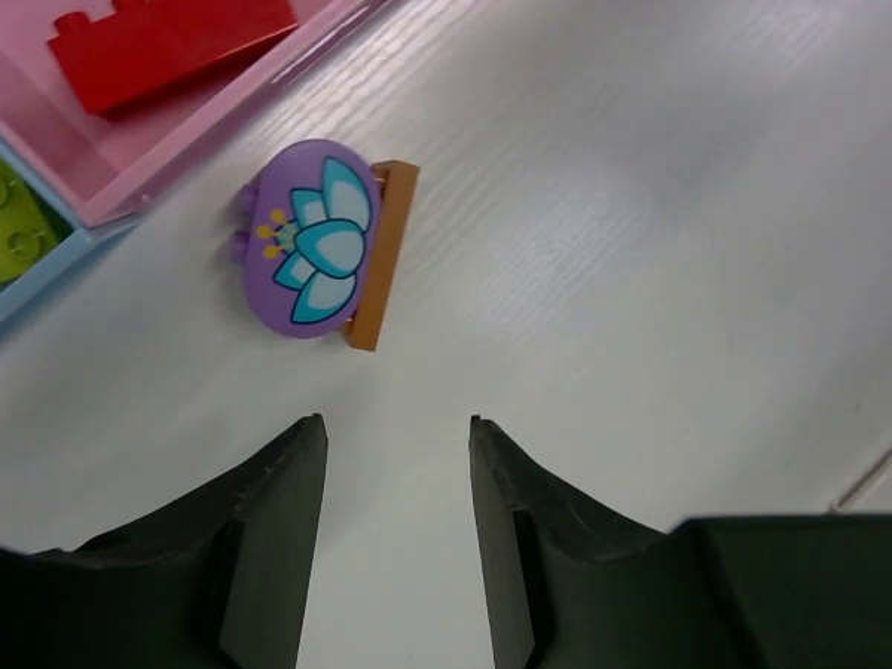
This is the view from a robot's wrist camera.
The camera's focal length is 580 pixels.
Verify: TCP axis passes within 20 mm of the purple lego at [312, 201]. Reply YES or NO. NO.
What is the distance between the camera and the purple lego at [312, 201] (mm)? 182 mm.
